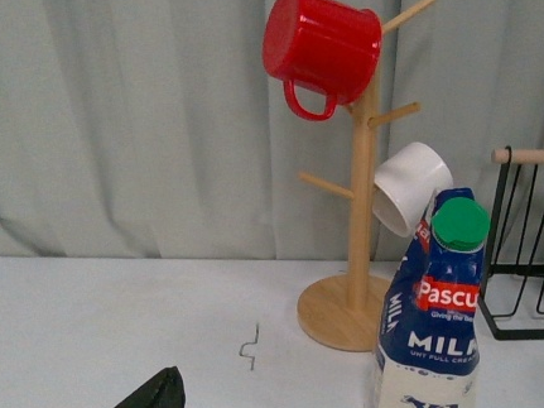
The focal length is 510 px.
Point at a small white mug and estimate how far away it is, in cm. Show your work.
Position in the image: (408, 177)
Edges: (378, 219), (435, 152)
Size in pixels = sqrt((435 - 378)^2 + (219 - 152)^2) = 88 px
Real size: about 8.6 cm
Depth = focal length * real size / size in pixels = 510 * 8.6 / 88 = 49.8 cm
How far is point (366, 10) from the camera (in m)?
0.388
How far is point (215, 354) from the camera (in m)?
0.490
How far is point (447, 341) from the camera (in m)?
0.297
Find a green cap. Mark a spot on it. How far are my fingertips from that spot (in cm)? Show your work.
Where the fingertips would meet: pixel (378, 373), depth: about 10.2 cm
Green cap: pixel (462, 221), depth: about 28.6 cm
Forward = object depth - fingertip depth = 28.6 - 10.2 = 18.4 cm
Right of the fingertips: about 6.4 cm
Down from the fingertips: about -4.7 cm
Distance = sqrt(forward^2 + right^2 + down^2) = sqrt(18.4^2 + 6.4^2 + (-4.7)^2) = 20.0 cm
